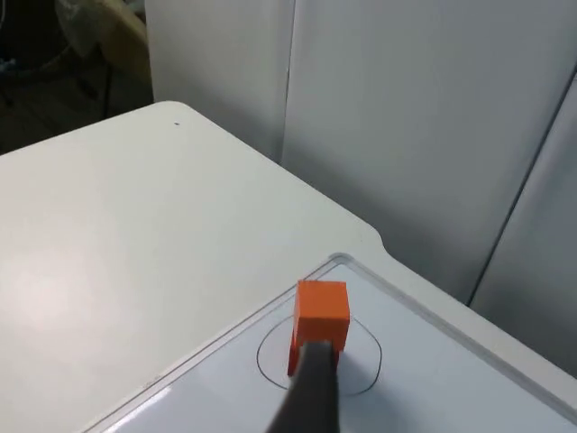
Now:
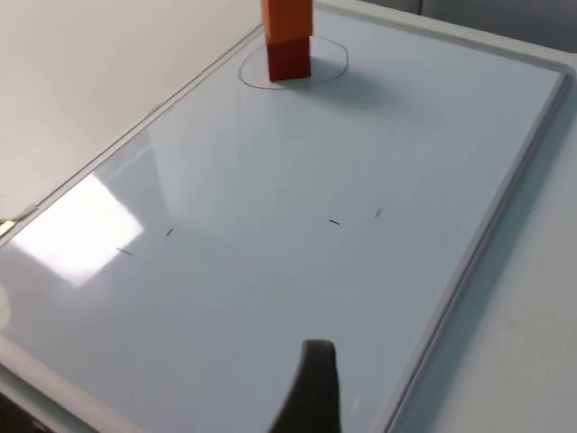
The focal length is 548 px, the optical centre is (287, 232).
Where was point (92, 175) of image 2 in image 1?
out of view
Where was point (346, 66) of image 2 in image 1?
[377, 375]
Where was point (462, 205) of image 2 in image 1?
out of view
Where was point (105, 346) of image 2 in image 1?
out of view
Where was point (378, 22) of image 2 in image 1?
[424, 315]
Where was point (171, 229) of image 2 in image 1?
out of view
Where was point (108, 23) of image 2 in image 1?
[146, 236]
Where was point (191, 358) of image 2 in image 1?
out of view
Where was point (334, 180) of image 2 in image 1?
out of view
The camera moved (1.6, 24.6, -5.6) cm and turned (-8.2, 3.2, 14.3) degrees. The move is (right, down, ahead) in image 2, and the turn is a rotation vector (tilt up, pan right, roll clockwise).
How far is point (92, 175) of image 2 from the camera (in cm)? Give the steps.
Same point in image 1: out of view, so can't triangulate
Depth ≈ 56.1 cm
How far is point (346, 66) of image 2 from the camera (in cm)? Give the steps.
Same point in image 1: (377, 375)
Lens distortion: small
Corrected for the turn = (377, 375) rotated by (8.2, -3.2, -14.3) degrees = (366, 272)
Disparity in y = 272 − 66 = 206 px
Pixels from centre = 272 − 232 = 40 px
Depth = (focal length × move down − pixels from centre × move ahead) / disparity = (548 × 24.6 − 40 × (-5.6)) / 206 = (13480.8 − (-224)) / 206 = 13704.8 / 206 = 66.5 cm
